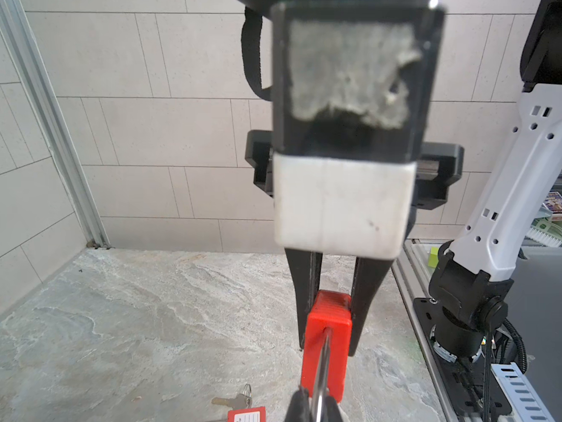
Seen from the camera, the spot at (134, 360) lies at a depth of 43.4 cm.
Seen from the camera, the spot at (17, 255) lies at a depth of 59.6 cm.
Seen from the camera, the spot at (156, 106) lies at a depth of 64.4 cm.
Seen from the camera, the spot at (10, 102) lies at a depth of 59.5 cm.
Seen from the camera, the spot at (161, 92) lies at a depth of 63.2 cm.
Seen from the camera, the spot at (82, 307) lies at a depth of 54.4 cm.
